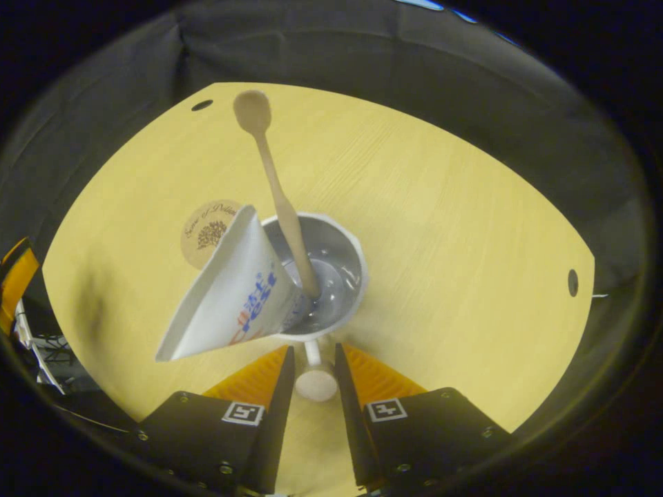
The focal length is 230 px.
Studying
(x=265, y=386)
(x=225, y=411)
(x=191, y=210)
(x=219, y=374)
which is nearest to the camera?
(x=225, y=411)

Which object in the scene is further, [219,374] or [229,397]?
[219,374]

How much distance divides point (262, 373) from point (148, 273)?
0.770 feet

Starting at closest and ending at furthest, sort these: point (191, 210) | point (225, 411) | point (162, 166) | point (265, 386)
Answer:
point (225, 411), point (265, 386), point (191, 210), point (162, 166)

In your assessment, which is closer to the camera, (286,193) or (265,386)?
(265,386)

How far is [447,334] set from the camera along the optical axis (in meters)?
0.205

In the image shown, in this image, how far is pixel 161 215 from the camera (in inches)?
9.61

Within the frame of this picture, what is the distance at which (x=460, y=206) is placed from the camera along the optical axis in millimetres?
264

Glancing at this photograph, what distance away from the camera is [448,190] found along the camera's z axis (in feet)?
0.892

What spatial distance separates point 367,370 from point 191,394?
9.3cm

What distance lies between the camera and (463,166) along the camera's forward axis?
0.293 metres

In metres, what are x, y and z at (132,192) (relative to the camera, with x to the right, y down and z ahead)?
(-0.343, -0.117, 0.259)

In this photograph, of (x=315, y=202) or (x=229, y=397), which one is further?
(x=315, y=202)

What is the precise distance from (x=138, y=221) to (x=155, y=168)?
0.400ft

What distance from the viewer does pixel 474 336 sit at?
20.2 centimetres

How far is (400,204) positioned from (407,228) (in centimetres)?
3.7

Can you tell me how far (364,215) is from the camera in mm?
253

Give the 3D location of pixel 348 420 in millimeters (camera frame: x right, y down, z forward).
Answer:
(10, 85, 69)

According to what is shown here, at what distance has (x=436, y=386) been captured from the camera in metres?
0.182

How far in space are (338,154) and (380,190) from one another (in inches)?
3.28

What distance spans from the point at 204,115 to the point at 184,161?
0.528 ft

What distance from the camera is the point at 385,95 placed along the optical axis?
37.2cm

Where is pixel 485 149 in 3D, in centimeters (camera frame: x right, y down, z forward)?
(34.7, -24.9, 35.6)
